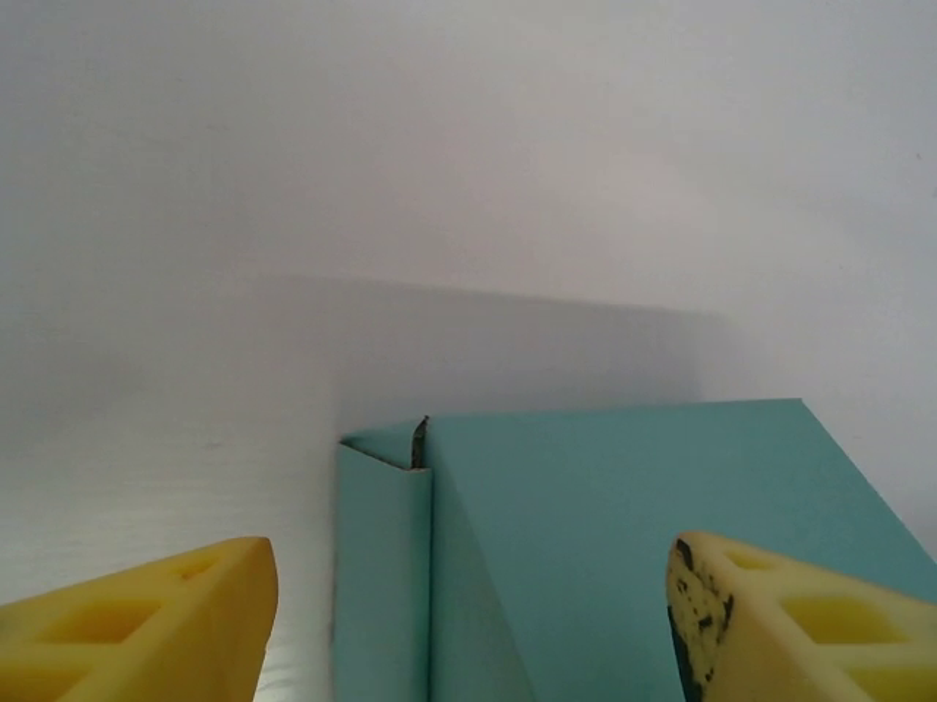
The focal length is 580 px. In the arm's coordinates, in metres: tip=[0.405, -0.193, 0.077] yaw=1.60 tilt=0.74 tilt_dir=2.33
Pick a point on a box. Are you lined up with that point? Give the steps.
Box: pixel (615, 543)
Going straight down, the gripper lands at: (377, 510)
Offset right in the picture ≈ 0.044 m
Offset up in the picture ≈ -0.006 m
Picture right, in the arm's axes = (cos(yaw), sin(yaw)) = (cos(1.60), sin(1.60)) = (-0.029, 1.000)
Picture up, in the arm's axes = (-sin(yaw), cos(yaw)) = (-1.000, -0.029)
Move = offset right * picture right + offset up * picture up = 0.044 * (-0.029, 1.000) + (-0.006) * (-1.000, -0.029) = (0.005, 0.044) m
New position = tip + move = (0.405, -0.193) + (0.005, 0.044) = (0.410, -0.149) m
Distance to move = sqrt(0.005^2 + 0.044^2) = 0.044 m
Lined up (within 0.02 m)? 0.044 >= 0.02, so no
